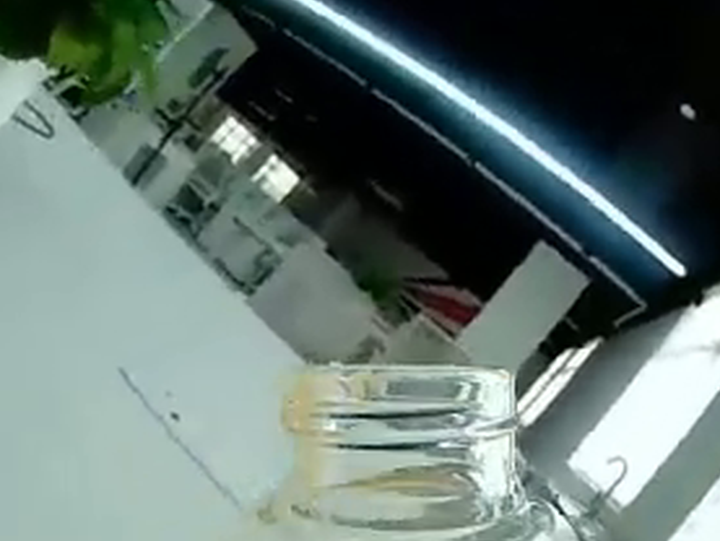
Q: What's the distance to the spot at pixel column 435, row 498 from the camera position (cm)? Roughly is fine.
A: Depth: 8 centimeters.
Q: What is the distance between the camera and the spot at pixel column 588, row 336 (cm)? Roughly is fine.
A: 554 centimeters from the camera.
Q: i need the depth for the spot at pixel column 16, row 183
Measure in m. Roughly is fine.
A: The spot at pixel column 16, row 183 sits about 0.58 meters away.
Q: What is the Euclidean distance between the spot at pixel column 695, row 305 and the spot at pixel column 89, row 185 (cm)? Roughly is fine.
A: Straight line: 441 centimeters.
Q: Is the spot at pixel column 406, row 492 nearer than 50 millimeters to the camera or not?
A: no
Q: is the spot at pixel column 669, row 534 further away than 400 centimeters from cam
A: no
